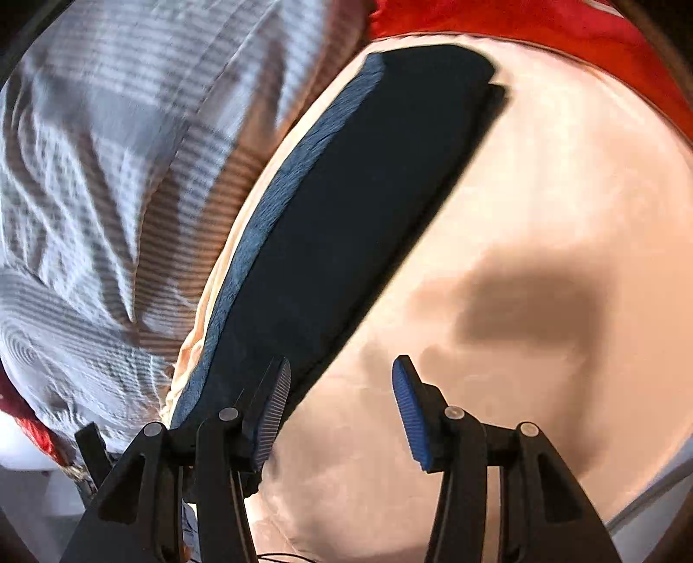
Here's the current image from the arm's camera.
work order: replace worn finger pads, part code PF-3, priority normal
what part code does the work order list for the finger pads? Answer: pf-3
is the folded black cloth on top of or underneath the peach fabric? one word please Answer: on
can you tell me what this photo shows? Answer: a two-jawed black gripper is seen from above a peach-coloured cloth surface, with a long folded dark fabric, a rumpled grey patterned cloth and some red fabric around it.
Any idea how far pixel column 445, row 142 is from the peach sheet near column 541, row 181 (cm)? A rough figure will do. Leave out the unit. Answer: 7
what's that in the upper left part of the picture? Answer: it's a rumpled grey striped or checked piece of fabric.
